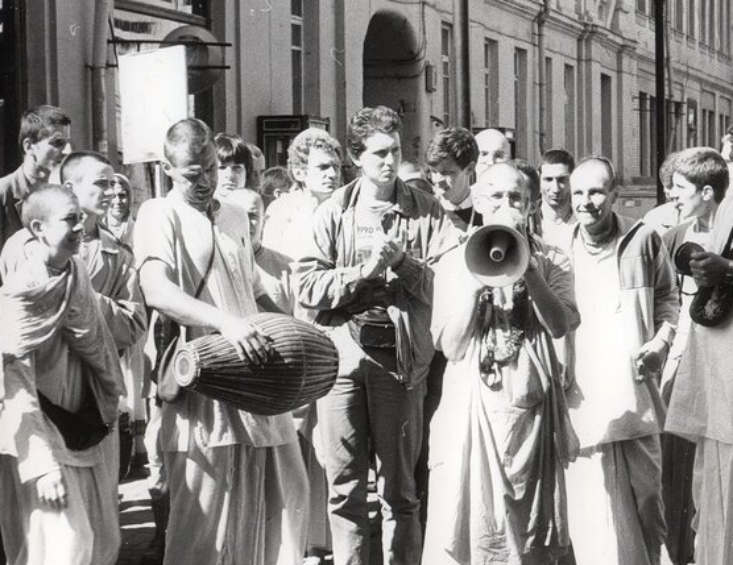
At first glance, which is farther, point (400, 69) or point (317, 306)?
point (400, 69)

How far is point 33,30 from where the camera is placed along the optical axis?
10620 millimetres

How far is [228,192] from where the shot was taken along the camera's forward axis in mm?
8345

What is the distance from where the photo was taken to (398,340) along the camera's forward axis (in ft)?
19.8

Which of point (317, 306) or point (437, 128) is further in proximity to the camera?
point (437, 128)

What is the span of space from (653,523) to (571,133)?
11.5 ft

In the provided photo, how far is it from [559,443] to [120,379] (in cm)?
157

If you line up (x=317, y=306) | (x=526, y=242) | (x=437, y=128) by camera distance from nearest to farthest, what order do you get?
(x=526, y=242) < (x=317, y=306) < (x=437, y=128)

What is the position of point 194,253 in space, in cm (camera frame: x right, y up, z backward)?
(-61, 10, -554)

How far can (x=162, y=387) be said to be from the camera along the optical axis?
5.53 m

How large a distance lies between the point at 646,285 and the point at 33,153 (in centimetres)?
282

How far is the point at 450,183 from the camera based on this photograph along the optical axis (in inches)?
271

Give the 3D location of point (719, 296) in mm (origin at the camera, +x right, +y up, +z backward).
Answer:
(1171, -48, -5194)

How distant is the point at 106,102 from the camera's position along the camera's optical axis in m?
11.2

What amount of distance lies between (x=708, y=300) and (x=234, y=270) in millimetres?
1679

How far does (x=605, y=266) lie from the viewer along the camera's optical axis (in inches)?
241

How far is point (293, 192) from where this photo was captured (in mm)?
8177

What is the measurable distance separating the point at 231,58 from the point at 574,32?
15.7 ft

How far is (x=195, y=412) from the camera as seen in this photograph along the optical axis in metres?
5.51

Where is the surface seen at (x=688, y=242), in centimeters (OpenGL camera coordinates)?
(106, 13, -512)

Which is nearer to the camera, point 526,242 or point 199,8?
point 526,242

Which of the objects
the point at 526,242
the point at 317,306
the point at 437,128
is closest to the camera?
the point at 526,242

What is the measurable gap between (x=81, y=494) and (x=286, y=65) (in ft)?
28.7
